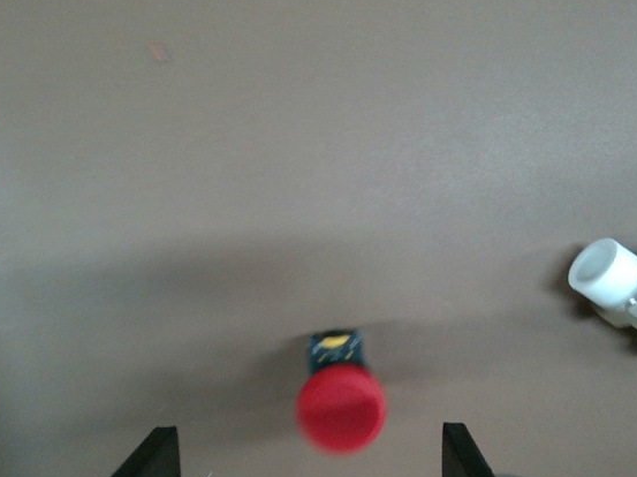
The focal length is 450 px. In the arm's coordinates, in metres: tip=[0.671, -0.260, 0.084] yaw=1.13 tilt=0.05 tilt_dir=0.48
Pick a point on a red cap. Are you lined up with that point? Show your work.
Red cap: at (341, 409)
Where the gripper would land: (314, 401)
Offset right in the image ≈ 0.011 m
Offset up in the image ≈ -0.005 m
Image right, in the arm's axes = (cos(yaw), sin(yaw)) = (cos(1.13), sin(1.13)) = (0.427, 0.904)
Image up, in the arm's axes = (-sin(yaw), cos(yaw)) = (-0.904, 0.427)
Move = offset right × image right + offset up × image up = 0.011 × (0.427, 0.904) + (-0.005) × (-0.904, 0.427) = (0.009, 0.008) m
Target = tip + move = (0.671, -0.260) + (0.009, 0.008) = (0.680, -0.252) m
Length of the move = √(0.009² + 0.008²) = 0.012 m
Lined up (within 0.02 m)? 0.012 < 0.02, so yes
